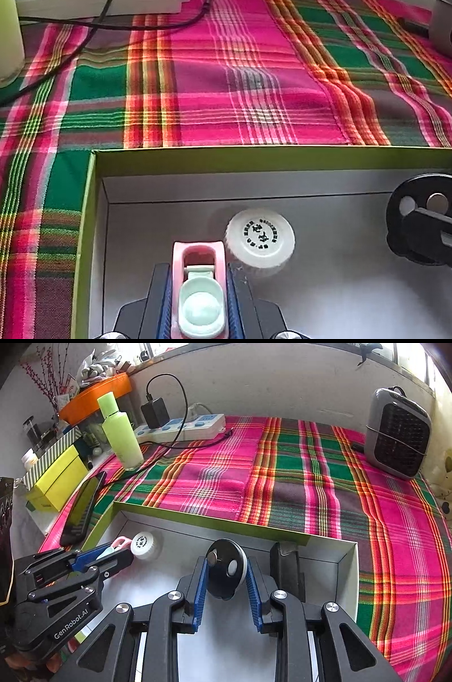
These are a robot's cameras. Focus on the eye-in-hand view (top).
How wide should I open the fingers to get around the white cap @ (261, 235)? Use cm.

I'd say 2.6 cm.

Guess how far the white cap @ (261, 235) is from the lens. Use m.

Somewhere near 0.128 m.

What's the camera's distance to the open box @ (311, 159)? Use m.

The camera is 0.140 m from the open box @ (311, 159).

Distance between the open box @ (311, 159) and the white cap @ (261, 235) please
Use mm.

That's roughly 40 mm.

